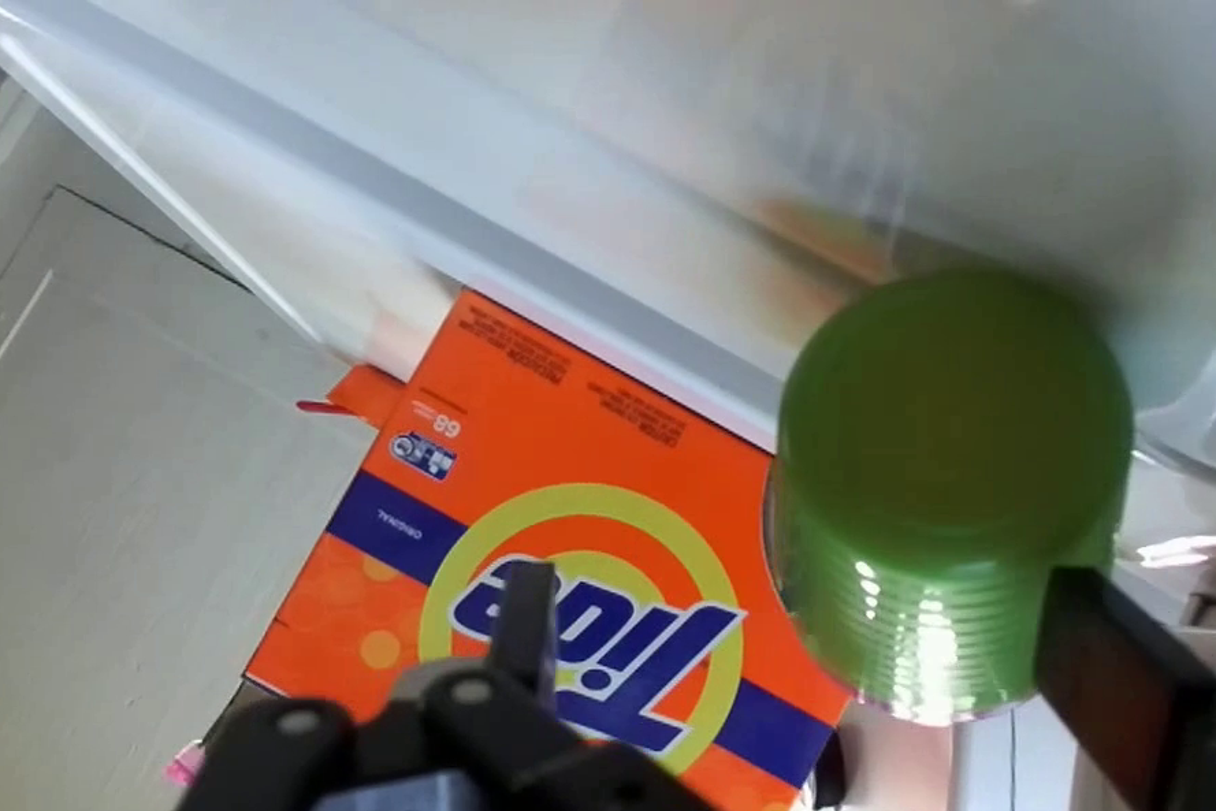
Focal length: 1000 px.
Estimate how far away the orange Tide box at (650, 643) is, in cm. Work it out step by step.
Actual span ≈ 22.0 cm
Edges: (352, 480), (823, 739)
Span in the image = √((823 - 352)² + (739 - 480)²) = 538 px
Distance from the camera = focal length × actual span / span in the image = 1000 × 22.0 / 538 = 40.9 cm
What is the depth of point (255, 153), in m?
0.394
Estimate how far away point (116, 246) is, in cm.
135.2
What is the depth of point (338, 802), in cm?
10.6
